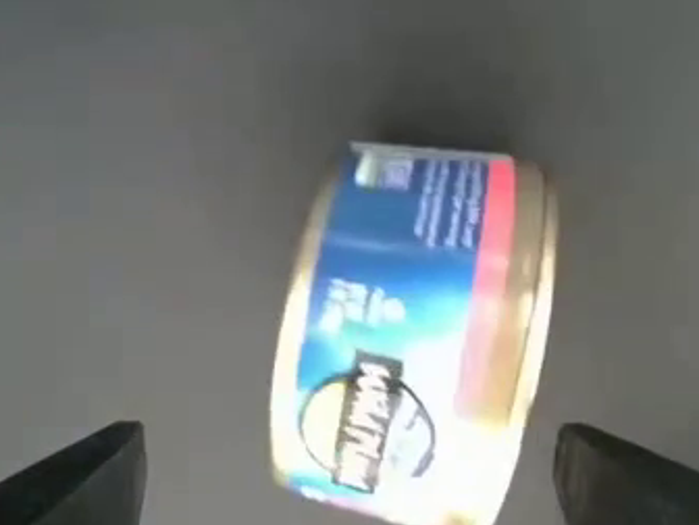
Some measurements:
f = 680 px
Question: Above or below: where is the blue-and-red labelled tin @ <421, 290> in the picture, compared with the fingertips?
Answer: Above

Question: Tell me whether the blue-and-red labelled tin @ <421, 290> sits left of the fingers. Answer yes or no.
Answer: No

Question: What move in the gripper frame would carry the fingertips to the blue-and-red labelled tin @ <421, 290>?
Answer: 1.2 cm to the right, 2.4 cm up, 1.6 cm forward

